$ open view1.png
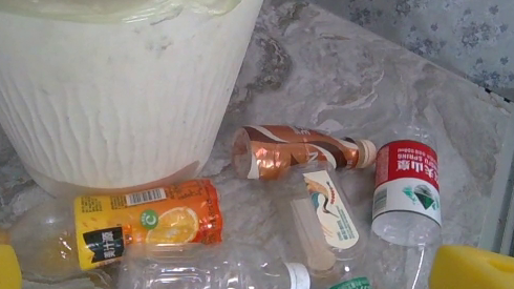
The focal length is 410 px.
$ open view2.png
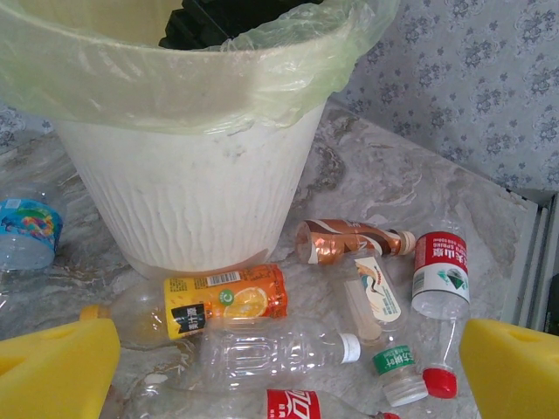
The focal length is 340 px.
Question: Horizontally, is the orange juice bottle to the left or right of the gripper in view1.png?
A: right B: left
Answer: B: left

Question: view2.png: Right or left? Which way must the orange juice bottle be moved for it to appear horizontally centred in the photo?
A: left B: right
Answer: B: right

